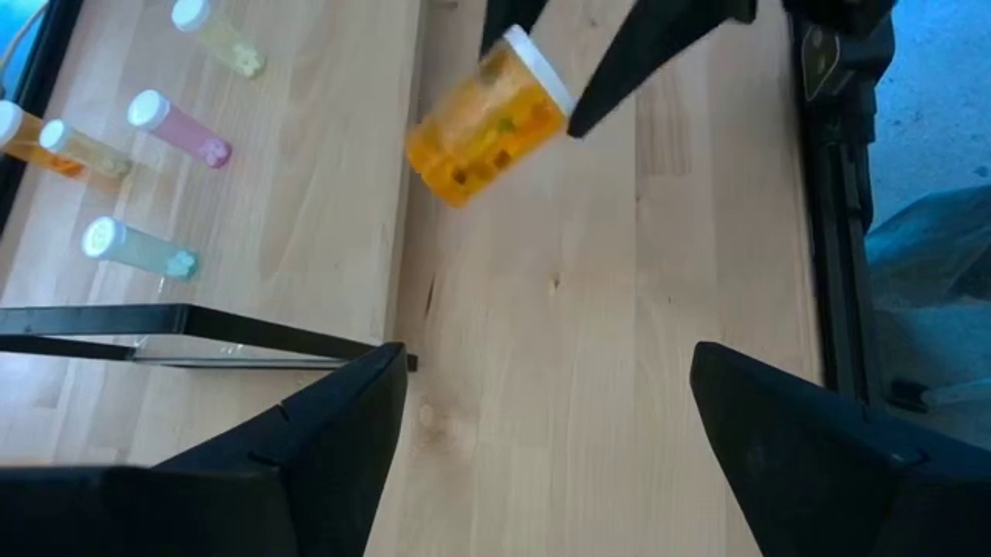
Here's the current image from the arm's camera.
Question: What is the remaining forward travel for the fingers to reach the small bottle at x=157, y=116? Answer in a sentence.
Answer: It's 9.4 inches.

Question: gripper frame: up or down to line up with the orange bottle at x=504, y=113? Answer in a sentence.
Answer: Go up.

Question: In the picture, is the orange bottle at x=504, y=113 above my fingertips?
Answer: Yep.

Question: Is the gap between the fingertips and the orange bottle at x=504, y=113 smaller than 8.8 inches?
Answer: Yep.

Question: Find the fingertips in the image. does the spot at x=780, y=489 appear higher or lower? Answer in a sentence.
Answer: The spot at x=780, y=489 is lower in the image.

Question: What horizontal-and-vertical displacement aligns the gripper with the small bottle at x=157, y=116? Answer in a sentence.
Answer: Correction is 9.1 inches left and 1.9 inches up.

